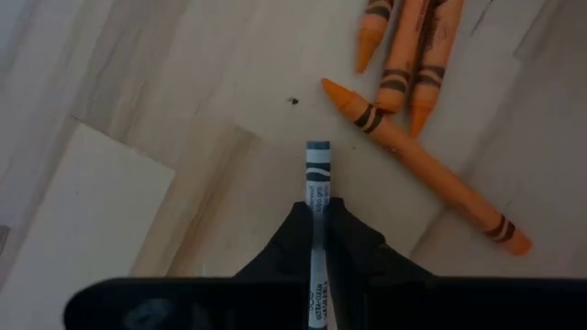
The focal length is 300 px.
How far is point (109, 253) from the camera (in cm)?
10.2
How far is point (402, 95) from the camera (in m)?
0.087
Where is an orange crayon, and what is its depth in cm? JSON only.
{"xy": [359, 111], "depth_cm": 8.7}
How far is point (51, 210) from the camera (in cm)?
9.9
